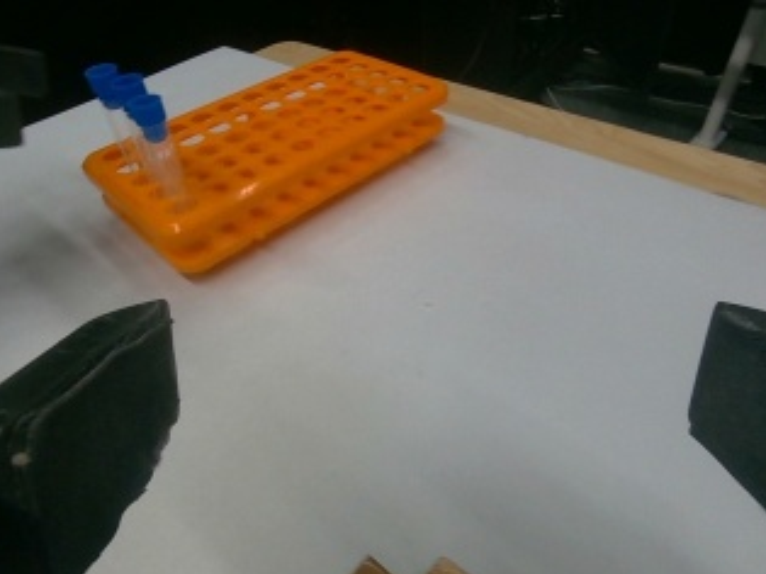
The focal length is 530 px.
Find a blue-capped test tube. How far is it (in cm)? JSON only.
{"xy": [144, 108], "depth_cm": 25.3}
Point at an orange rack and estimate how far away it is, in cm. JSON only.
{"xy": [288, 142], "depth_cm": 34.8}
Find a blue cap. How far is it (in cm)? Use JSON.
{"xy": [100, 74], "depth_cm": 27.9}
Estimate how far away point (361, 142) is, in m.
0.356
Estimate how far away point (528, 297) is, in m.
0.300
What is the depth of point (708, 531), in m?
0.203
